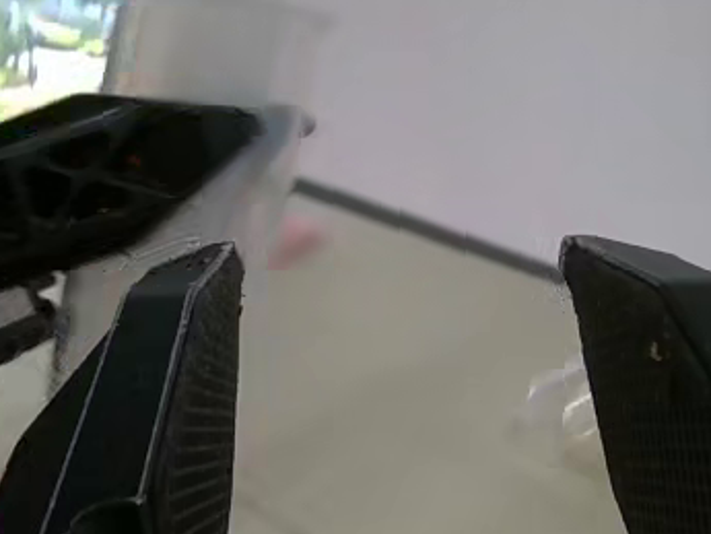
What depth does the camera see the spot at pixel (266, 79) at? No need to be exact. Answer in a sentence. The distance between the lens and the spot at pixel (266, 79) is 0.16 metres.
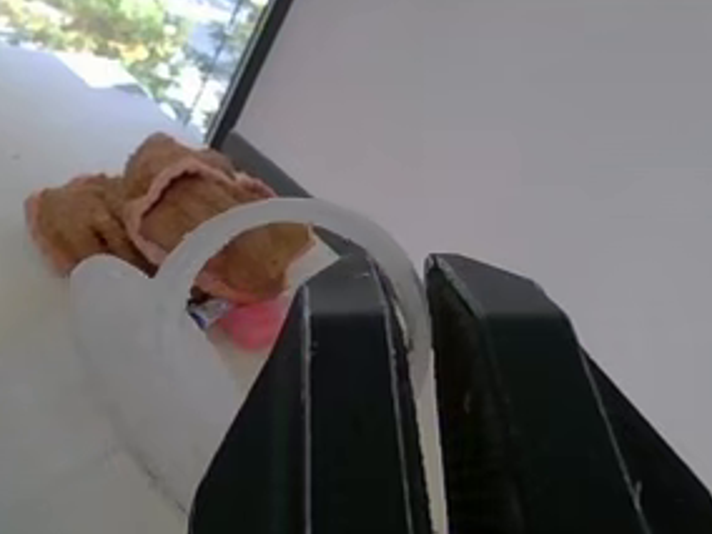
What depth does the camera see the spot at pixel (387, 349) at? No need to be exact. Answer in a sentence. The distance between the lens and the spot at pixel (387, 349) is 0.07 metres.
